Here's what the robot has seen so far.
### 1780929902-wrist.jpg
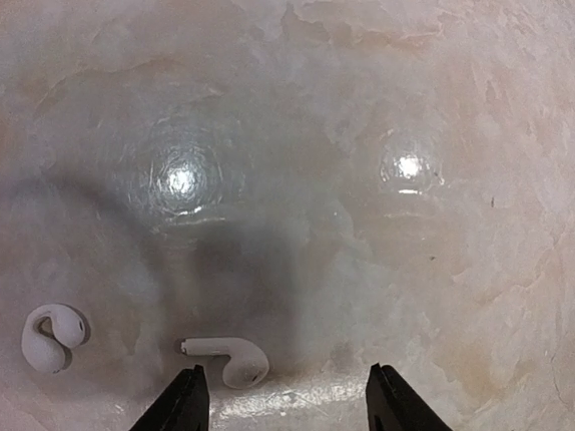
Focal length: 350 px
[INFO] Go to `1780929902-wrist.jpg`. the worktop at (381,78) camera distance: 0.143 metres.
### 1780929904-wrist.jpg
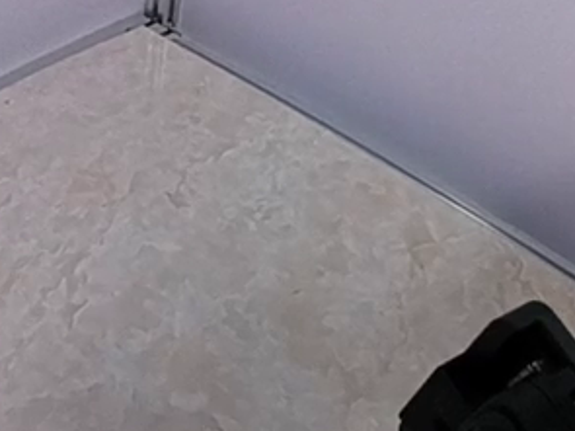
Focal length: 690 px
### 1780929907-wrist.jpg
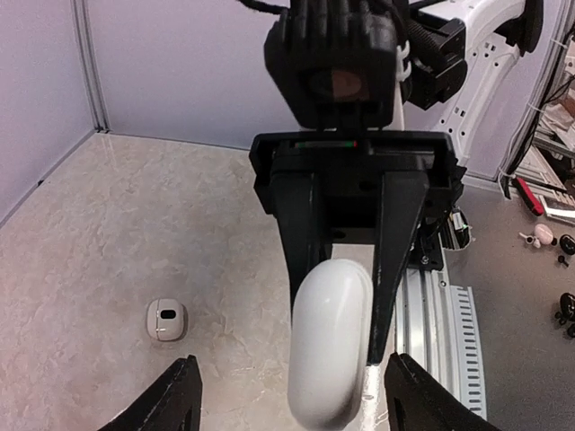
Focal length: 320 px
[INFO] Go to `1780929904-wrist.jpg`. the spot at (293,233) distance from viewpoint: 0.558 metres.
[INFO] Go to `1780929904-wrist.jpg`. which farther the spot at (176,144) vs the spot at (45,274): The spot at (176,144).
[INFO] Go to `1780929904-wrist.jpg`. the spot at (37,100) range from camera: 0.636 metres.
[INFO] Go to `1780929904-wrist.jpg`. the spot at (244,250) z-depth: 0.535 metres.
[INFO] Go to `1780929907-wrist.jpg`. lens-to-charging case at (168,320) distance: 0.342 metres.
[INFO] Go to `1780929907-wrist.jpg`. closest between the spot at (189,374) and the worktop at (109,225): The spot at (189,374).
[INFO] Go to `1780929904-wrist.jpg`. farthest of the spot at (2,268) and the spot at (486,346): The spot at (2,268).
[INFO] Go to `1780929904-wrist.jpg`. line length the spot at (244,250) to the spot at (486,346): 0.406 metres.
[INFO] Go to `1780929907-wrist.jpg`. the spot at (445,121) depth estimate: 0.385 metres.
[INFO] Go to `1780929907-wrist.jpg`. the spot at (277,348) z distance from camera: 0.352 metres.
